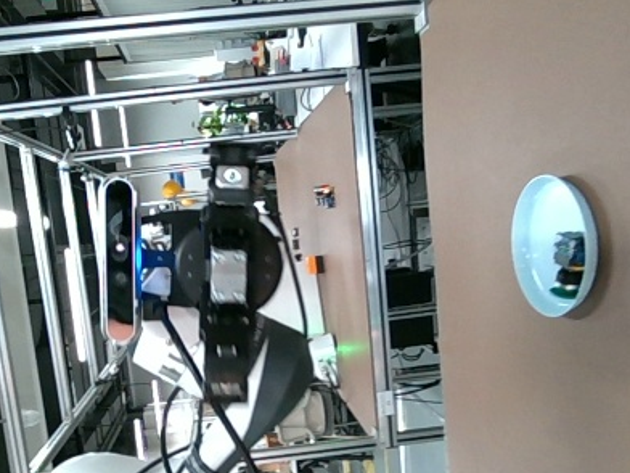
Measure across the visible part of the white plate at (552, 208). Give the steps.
Actual size ≈ 17.7 cm
Edges: (554, 176), (554, 316)
Apparent size = 316 - 176 = 140 px
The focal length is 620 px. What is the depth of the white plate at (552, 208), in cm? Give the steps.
Depth = focal length × actual size / apparent size = 620 × 17.7 / 140 = 78.4 cm
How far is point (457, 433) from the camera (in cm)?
127.4
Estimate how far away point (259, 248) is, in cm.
36.0
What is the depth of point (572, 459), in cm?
82.5
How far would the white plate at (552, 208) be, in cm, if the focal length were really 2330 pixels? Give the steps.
Depth = focal length × actual size / apparent size = 2330 × 17.7 / 140 = 294.6 cm
